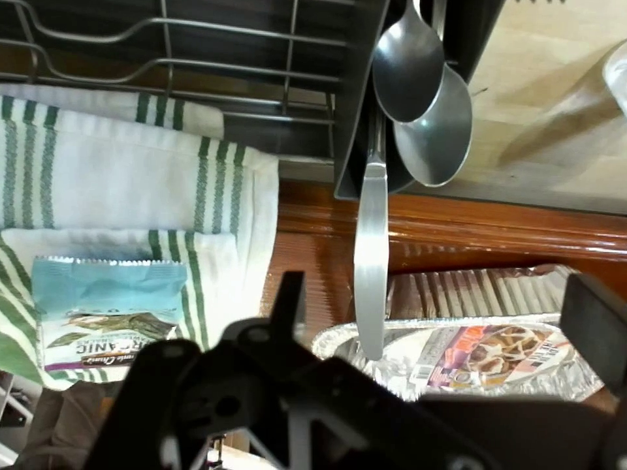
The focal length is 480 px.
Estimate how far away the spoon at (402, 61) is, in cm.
23.7
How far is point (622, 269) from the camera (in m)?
0.413
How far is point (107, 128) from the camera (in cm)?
29.6
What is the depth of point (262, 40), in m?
0.339
